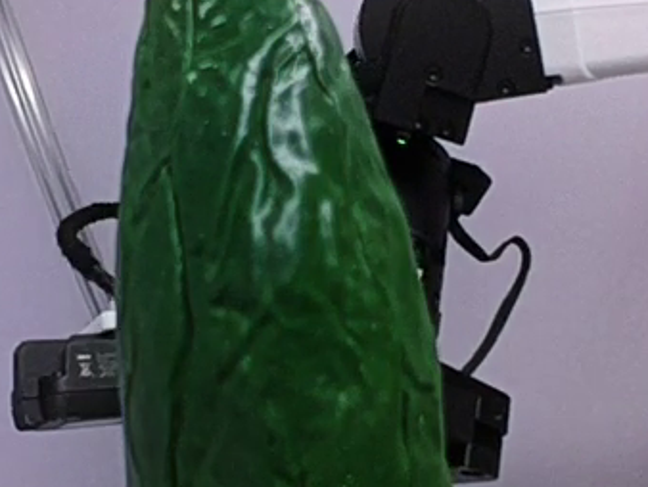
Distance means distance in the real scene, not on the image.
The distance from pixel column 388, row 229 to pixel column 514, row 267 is 22 inches.
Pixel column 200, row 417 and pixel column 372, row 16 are 8 inches apart.
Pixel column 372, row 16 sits 9 inches from the camera.
